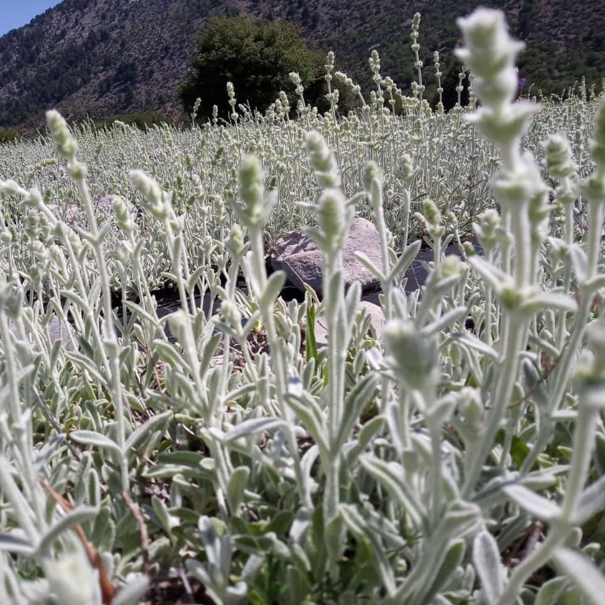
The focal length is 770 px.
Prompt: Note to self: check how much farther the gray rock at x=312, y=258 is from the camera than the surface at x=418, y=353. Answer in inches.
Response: 36.6 inches

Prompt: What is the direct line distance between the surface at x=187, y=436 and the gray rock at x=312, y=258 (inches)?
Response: 29.5 inches

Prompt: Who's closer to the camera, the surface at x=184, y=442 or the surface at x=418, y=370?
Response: the surface at x=418, y=370

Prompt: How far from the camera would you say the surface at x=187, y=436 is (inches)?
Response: 36.7 inches

